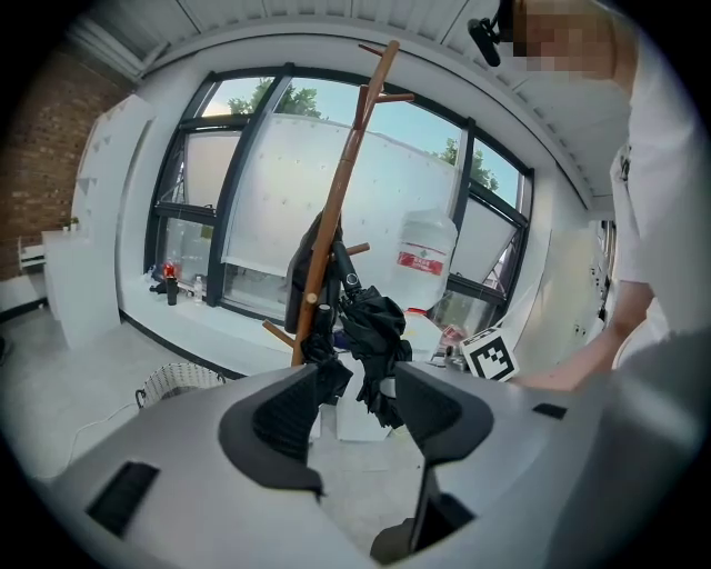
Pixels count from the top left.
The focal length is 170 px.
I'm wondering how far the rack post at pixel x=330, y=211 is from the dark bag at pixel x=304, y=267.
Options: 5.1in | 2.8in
5.1in
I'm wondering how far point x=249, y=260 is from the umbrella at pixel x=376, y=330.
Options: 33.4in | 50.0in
50.0in
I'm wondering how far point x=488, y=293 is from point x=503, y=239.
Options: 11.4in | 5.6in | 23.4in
23.4in
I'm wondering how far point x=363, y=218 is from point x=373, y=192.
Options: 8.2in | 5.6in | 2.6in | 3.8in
8.2in
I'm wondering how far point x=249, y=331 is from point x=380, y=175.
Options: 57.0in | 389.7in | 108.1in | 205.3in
57.0in
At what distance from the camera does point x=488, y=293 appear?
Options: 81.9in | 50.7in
50.7in
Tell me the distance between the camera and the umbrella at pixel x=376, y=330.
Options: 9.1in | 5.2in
9.1in
